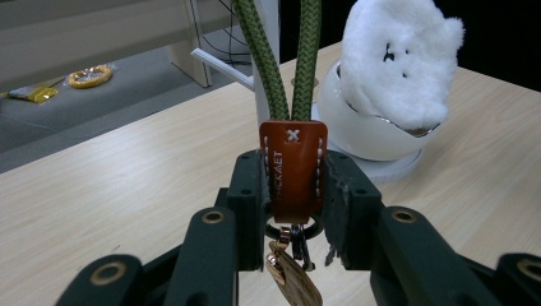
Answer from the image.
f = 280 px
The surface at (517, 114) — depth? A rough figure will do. About 0.40 metres
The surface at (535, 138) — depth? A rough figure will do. About 0.36 metres
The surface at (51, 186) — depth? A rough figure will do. About 0.33 metres
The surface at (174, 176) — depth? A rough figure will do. About 0.33 metres
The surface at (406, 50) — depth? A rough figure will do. About 0.28 metres
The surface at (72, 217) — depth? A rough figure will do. About 0.29 metres
